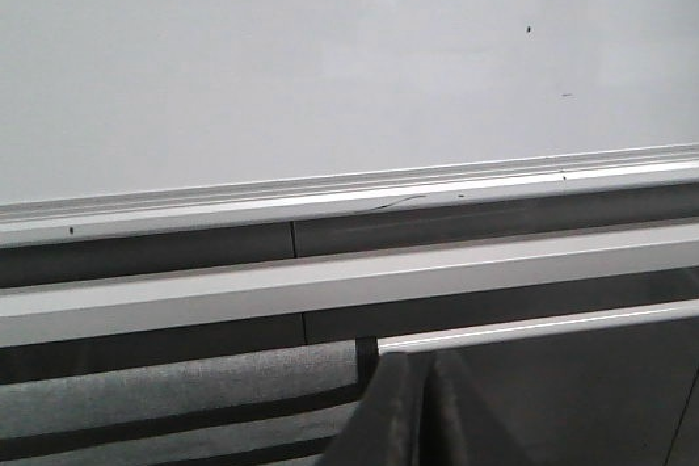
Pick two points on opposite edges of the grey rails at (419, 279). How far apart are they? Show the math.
Real span ≈ 2.3 cm
Endpoints: (416, 249), (421, 297)
Span in pixels = √((421 - 416)² + (297 - 249)²) = 48 px
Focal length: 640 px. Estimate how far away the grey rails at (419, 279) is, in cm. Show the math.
Distance from the camera = focal length · real span / span in pixels = 640 · 2.3 / 48 = 30.7 cm
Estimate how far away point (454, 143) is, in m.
0.269
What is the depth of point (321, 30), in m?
0.229
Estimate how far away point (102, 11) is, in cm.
21.3
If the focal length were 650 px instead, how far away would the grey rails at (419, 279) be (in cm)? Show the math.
Distance from the camera = focal length · real span / span in pixels = 650 · 2.3 / 48 = 31.1 cm
